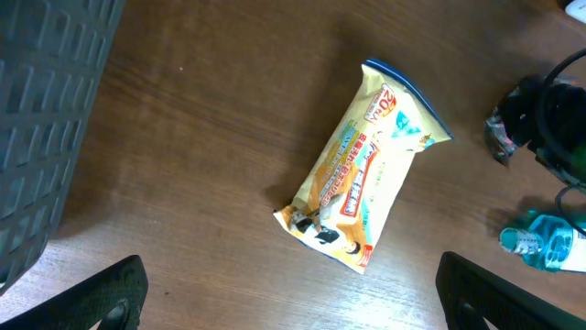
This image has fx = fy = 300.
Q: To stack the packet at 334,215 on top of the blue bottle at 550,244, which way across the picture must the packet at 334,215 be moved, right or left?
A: right
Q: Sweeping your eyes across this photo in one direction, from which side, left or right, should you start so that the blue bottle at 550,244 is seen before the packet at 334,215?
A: right
